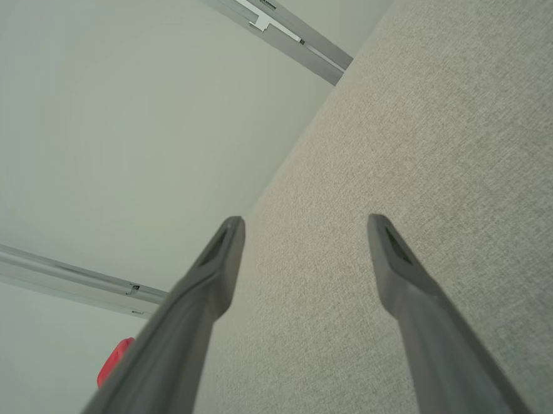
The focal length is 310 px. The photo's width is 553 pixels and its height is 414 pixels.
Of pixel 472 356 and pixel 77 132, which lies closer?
pixel 472 356

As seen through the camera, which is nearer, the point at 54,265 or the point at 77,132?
the point at 77,132

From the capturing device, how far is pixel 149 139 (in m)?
0.829

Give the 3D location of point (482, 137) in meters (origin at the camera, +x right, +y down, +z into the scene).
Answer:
(0.119, -0.040, 0.168)

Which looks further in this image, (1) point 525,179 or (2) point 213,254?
(1) point 525,179

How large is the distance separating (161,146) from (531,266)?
0.850m

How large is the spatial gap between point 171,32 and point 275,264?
0.600m

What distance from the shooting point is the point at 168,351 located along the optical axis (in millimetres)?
65

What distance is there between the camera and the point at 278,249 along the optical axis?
1.182 feet

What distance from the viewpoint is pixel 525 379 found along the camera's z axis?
0.397ft

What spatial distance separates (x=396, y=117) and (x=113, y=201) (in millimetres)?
918

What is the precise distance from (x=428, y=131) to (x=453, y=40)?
0.080 m

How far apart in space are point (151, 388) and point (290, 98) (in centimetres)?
77.1

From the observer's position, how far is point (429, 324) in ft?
0.227

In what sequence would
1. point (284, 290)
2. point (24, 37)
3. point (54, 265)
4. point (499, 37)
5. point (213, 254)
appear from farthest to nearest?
point (54, 265) > point (24, 37) > point (284, 290) > point (499, 37) > point (213, 254)

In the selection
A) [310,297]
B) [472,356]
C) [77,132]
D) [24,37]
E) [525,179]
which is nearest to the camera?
[472,356]

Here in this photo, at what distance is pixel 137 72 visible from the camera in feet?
2.386

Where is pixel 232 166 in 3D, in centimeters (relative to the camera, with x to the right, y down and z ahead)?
(-12.4, -11.6, 88.1)

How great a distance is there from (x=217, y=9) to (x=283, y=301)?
0.635 meters

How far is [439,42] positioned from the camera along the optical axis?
0.233 metres

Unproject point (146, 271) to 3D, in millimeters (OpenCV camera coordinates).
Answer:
(-463, 230, 1137)

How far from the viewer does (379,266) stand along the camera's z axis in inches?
3.52

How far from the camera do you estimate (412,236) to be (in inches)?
7.47
